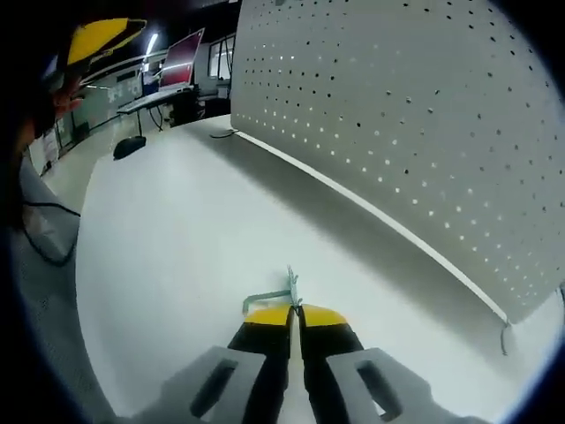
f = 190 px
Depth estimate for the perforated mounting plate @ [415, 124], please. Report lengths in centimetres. 14.8 centimetres
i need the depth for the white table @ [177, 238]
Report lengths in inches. 6.6 inches
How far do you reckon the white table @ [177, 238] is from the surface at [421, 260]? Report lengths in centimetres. 28.0 centimetres
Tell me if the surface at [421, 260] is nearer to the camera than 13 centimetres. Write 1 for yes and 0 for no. 0
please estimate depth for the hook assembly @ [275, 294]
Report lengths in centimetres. 14.2 centimetres
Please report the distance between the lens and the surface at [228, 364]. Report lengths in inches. 1.9 inches
